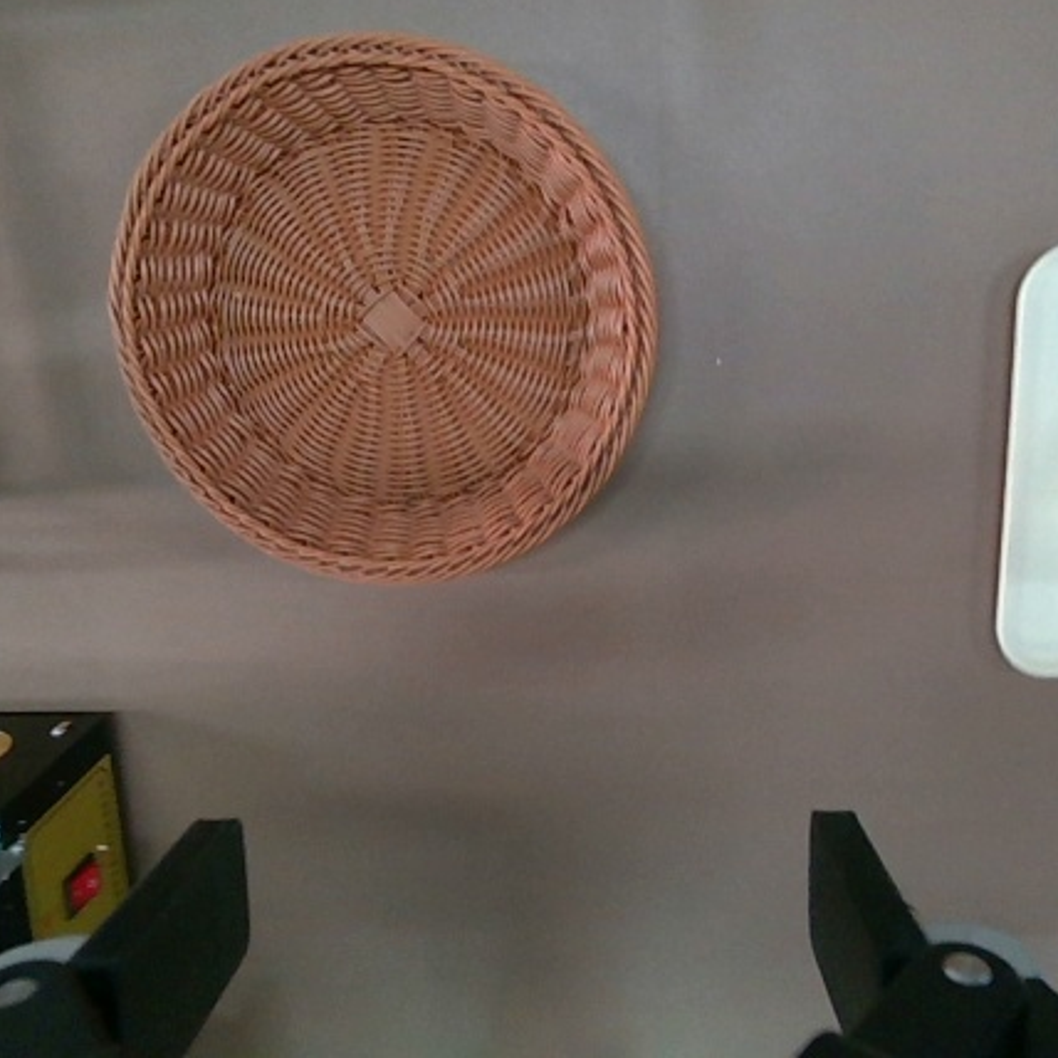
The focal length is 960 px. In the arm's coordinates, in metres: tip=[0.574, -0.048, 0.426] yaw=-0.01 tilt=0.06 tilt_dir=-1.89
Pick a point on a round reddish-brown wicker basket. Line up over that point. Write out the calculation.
Round reddish-brown wicker basket: pixel (384, 305)
Where the gripper would land: (580, 415)
Error right in the image ~ -0.114 m
Error up in the image ~ 0.062 m
Image right, in the arm's axes = (cos(yaw), sin(yaw)) = (cos(-0.01), sin(-0.01)) = (1.000, -0.010)
Image up, in the arm's axes = (-sin(yaw), cos(yaw)) = (0.010, 1.000)
Move = error right * image right + error up * image up = -0.114 * (1.000, -0.010) + 0.062 * (0.010, 1.000) = (-0.113, 0.063) m
Target = tip + move = (0.574, -0.048) + (-0.113, 0.063) = (0.461, 0.015) m
Length of the move = sqrt((-0.113)**2 + 0.063**2) = 0.129 m
Lined up before moving (within 0.02 m)? 0.129 >= 0.02, so no
